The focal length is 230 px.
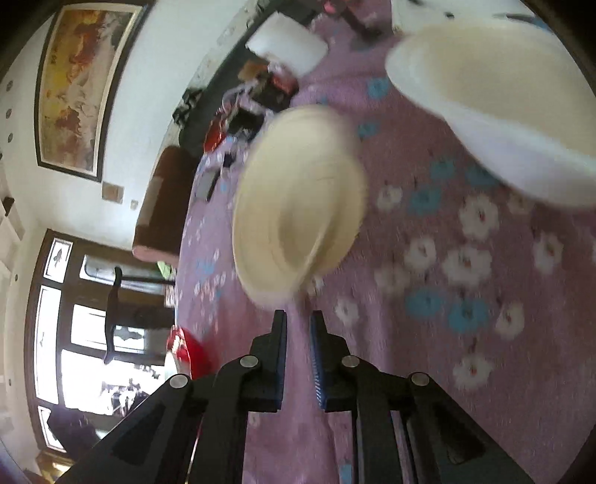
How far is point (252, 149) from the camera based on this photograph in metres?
0.35

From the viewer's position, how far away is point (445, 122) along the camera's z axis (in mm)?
112

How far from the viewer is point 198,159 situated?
153.4 centimetres

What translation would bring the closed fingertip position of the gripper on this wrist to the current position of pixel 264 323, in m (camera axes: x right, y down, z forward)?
(-0.031, 0.031, 0.095)

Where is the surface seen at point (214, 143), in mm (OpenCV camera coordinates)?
(-234, -334, 587)

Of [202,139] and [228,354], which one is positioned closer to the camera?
[228,354]

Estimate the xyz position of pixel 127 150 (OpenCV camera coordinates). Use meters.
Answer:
(-1.542, -0.985, 1.532)

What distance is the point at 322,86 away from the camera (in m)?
0.22

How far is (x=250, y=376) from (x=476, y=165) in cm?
15.9

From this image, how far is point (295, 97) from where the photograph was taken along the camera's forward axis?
0.912 ft

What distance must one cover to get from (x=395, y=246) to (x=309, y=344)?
9.9cm

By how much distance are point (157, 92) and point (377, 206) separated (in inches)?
75.35

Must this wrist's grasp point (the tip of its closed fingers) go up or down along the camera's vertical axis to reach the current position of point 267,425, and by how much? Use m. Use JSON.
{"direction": "down", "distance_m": 0.132}

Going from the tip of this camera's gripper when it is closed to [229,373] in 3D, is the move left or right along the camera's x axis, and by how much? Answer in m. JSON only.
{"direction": "left", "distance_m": 0.023}

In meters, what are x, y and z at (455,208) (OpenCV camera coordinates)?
(0.094, -0.028, 0.106)

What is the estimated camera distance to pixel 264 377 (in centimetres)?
7.2

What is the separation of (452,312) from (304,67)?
1.203 feet

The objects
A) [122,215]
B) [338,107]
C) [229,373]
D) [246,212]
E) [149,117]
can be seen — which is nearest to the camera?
[229,373]

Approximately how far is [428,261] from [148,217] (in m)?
1.60

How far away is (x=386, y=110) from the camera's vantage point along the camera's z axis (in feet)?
0.49

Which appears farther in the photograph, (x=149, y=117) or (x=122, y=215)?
(x=122, y=215)

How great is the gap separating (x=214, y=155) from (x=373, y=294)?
570 mm

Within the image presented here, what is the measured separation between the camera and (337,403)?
0.204 ft

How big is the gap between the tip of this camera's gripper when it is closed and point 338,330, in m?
0.04

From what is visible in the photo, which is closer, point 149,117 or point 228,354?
point 228,354

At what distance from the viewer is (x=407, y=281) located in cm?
12.4

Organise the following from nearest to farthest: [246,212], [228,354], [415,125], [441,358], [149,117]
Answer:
[441,358] < [415,125] < [246,212] < [228,354] < [149,117]
